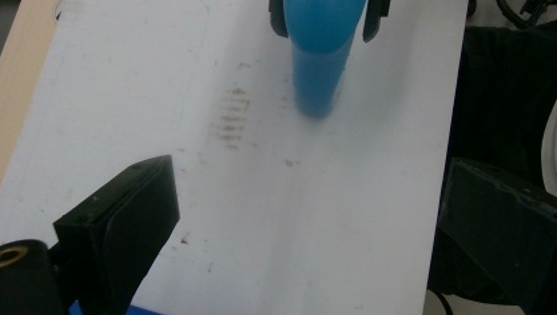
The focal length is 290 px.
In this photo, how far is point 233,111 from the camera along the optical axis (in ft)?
1.111

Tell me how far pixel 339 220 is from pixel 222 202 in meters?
0.130

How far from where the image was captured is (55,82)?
0.369 meters

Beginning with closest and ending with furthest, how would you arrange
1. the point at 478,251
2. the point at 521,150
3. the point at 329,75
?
1. the point at 478,251
2. the point at 329,75
3. the point at 521,150

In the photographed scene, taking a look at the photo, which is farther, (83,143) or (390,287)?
(83,143)

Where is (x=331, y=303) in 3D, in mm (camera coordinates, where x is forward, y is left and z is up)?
(295, -55, -149)

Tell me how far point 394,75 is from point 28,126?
45.0 cm

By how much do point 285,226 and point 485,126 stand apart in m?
0.316

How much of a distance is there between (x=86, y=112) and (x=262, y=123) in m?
0.222

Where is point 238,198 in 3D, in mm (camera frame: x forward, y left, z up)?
(322, 44, -45)

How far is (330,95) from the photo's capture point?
0.885 feet

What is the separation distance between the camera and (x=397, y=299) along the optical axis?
0.950ft

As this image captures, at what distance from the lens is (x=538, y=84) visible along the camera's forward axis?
388 millimetres

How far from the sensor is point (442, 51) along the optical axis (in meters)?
0.326

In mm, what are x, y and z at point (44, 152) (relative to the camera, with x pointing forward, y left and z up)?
(354, 287, 6)

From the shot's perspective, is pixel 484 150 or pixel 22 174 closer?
pixel 22 174

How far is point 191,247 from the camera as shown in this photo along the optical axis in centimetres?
31.8

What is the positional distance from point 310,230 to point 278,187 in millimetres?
57

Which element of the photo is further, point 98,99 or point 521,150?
point 521,150

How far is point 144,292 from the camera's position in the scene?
31.4cm

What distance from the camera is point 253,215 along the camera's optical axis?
12.48 inches

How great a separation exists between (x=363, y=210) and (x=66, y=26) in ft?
1.451

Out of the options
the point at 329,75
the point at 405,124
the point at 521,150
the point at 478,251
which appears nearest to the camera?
the point at 478,251
